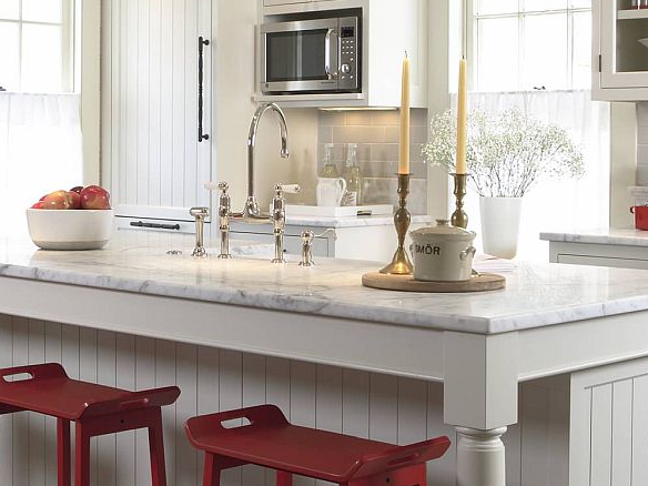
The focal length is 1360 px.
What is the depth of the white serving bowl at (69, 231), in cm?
364.0
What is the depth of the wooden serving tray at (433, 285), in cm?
277.1
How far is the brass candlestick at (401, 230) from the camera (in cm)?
289.5
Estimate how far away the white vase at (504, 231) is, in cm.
528.9
